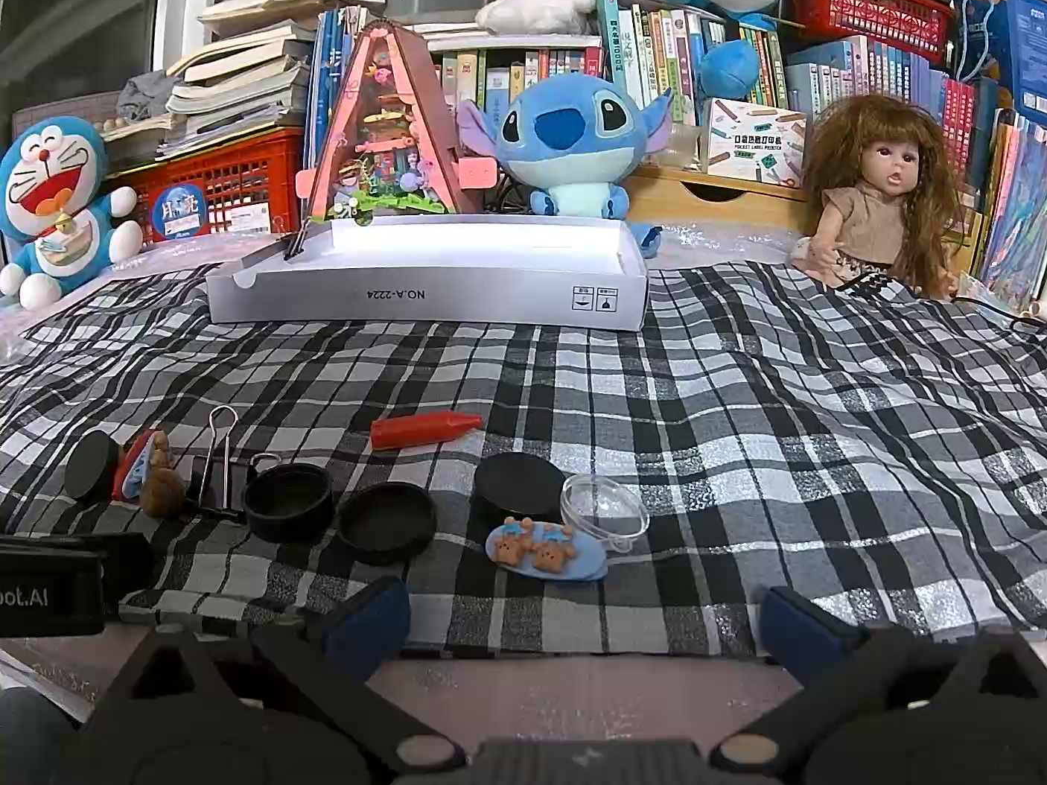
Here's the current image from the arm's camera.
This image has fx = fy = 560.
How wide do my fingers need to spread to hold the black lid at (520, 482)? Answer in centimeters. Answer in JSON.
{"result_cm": 2.9}
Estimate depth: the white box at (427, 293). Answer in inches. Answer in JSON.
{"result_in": 12.2}
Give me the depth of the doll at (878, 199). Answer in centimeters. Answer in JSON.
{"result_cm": 47.8}
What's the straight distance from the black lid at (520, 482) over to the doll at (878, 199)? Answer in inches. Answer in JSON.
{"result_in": 20.3}
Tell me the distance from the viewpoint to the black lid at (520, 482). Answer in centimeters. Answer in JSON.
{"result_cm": 18.7}
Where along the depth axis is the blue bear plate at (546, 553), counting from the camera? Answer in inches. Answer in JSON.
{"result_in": 6.3}
